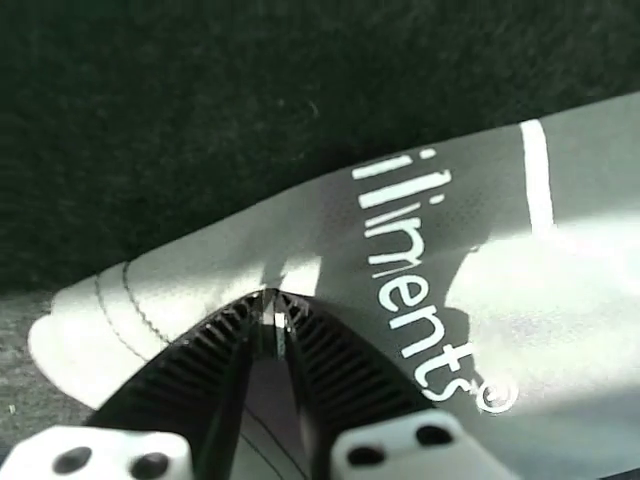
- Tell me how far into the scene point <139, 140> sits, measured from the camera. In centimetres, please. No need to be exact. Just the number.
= 11
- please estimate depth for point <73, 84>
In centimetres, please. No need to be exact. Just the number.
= 10
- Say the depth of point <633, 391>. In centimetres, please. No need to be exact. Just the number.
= 14
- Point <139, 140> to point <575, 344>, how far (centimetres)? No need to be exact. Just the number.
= 14
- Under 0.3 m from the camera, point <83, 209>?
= Yes
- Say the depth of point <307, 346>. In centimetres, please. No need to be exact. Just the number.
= 11
